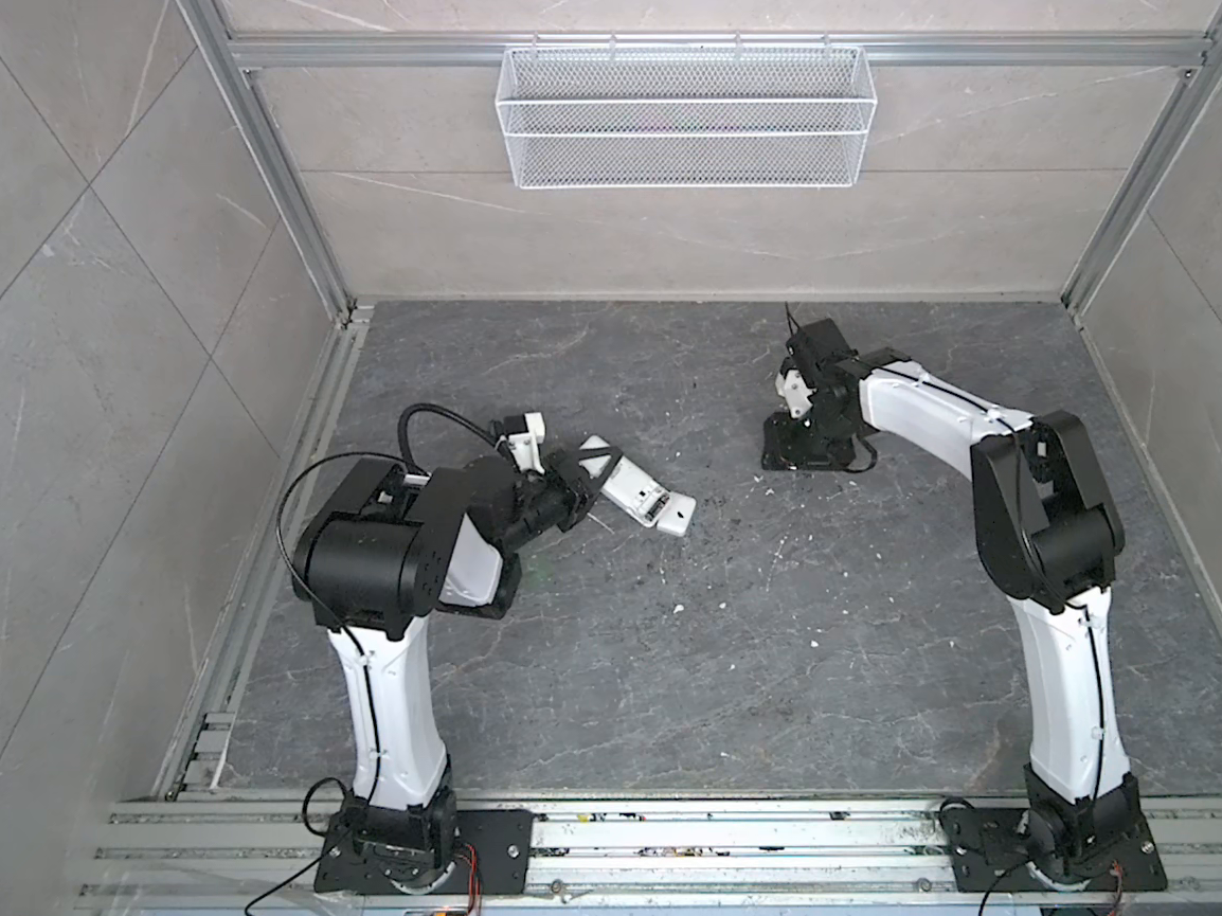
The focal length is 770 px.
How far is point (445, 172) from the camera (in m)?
1.082
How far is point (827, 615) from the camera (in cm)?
90.9
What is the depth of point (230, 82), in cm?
94.0
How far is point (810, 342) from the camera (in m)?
0.867
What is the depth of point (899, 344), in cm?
118.2
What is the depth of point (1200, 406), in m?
1.007
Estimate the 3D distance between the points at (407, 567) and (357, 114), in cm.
70.5
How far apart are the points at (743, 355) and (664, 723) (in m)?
0.530
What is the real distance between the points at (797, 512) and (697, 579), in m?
0.161
